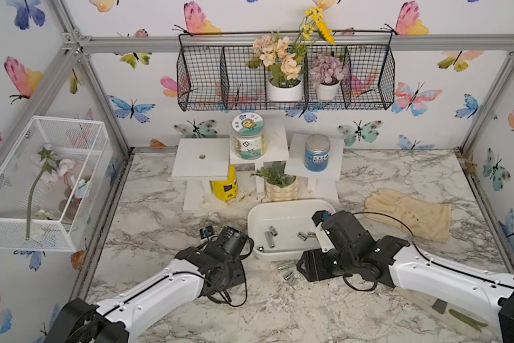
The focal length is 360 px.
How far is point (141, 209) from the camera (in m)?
1.08
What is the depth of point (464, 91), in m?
1.09
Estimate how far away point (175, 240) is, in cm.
103.0
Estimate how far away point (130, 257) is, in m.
0.98
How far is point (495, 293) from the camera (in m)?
0.47
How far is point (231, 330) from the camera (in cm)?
85.9
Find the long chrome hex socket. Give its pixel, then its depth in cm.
(271, 234), 100.9 cm
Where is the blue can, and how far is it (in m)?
(316, 149), 0.906 m
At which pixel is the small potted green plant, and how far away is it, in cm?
(279, 187), 100.3 cm
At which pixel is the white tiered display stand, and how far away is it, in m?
(199, 162), 0.991 m
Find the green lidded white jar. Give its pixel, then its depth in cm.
(248, 128), 84.1 cm
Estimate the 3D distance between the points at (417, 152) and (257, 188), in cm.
57.7
